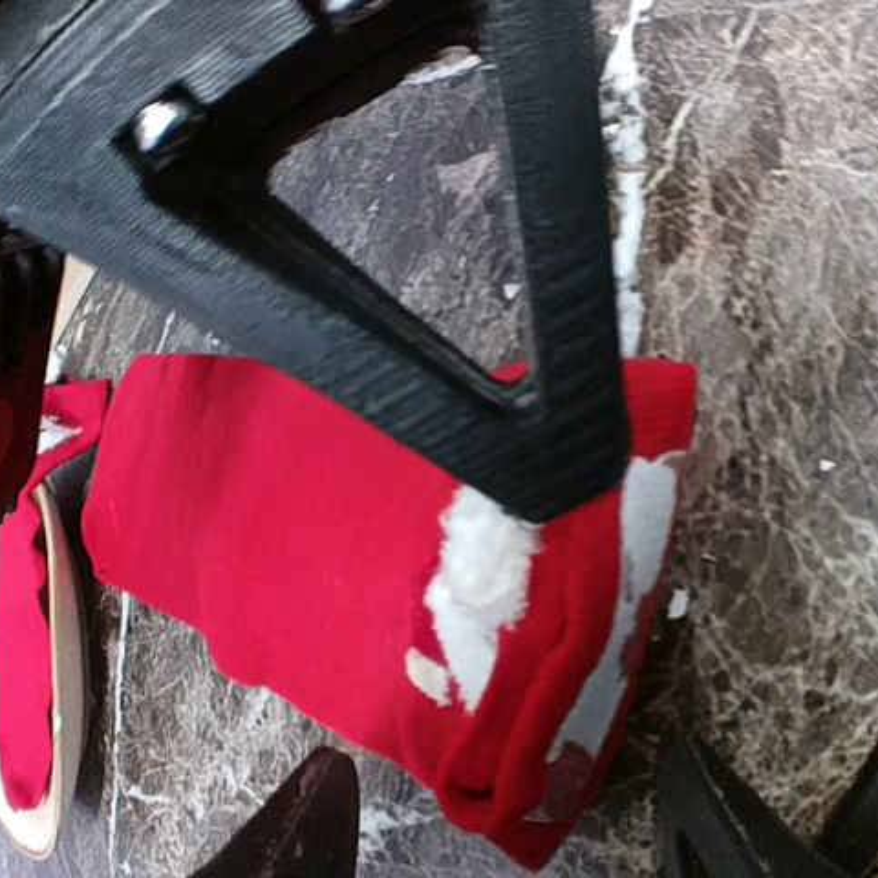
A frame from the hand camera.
Prompt: Counting pixel columns from the left edge, does the round beige plate at pixel [32, 831] come after the middle column?
Response: no

Prompt: If I slice the image with a vertical cut through the gripper, which piece, left or right, would not contain the red sock at pixel [313, 602]?
Response: right

